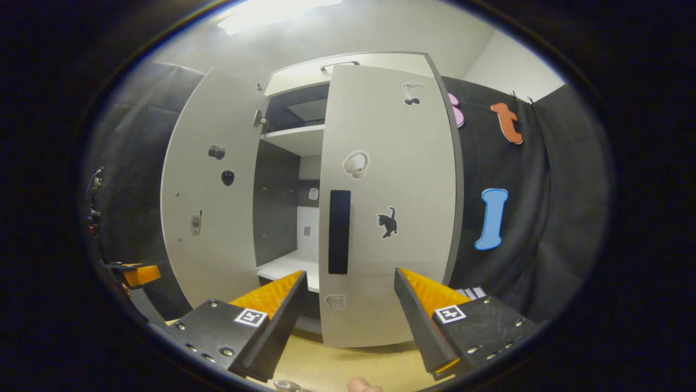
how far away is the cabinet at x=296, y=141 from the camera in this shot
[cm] 49.0 centimetres.
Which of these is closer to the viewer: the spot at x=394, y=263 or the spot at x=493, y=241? The spot at x=394, y=263 is nearer the lens.
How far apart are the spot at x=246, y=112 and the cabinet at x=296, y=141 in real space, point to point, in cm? They're about 19.4 centimetres apart.
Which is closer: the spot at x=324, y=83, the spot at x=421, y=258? The spot at x=421, y=258 is in front.
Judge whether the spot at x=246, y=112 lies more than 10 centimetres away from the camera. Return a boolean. true
